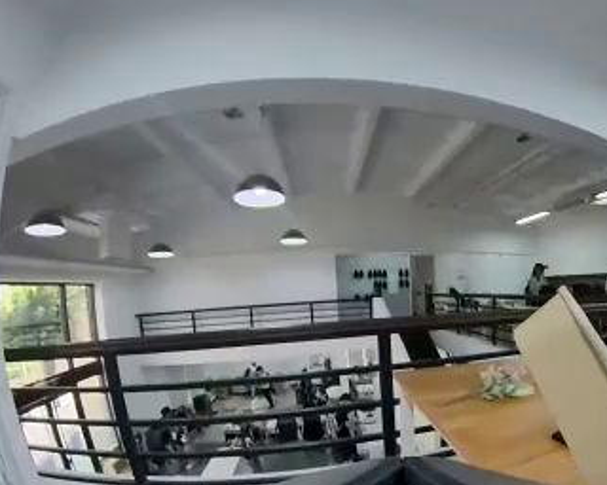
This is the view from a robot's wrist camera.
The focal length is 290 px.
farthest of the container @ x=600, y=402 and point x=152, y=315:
Point x=152, y=315.
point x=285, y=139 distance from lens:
483cm.
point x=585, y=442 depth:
7cm.
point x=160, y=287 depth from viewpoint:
704cm.
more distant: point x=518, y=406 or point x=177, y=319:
Point x=177, y=319.
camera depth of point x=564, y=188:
460cm.
